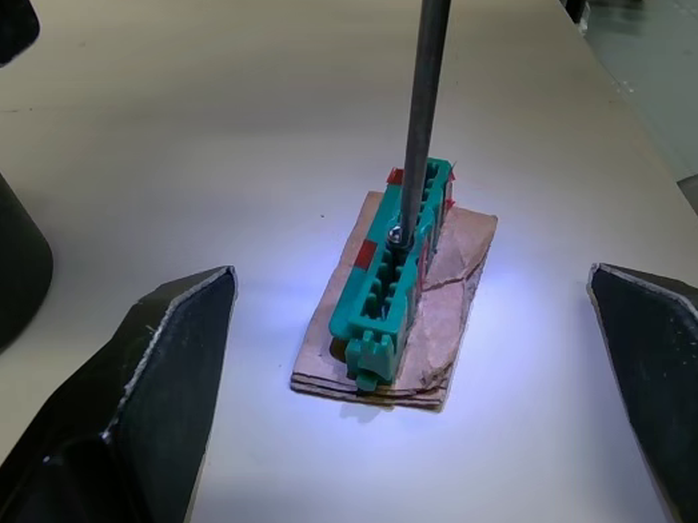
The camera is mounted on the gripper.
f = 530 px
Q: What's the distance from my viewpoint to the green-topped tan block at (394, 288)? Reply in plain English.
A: Roughly 8.7 centimeters from the viewpoint.
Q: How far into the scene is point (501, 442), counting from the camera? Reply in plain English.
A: The depth is 8.4 centimeters.
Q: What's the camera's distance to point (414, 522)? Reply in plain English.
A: Close to 7.7 centimeters.
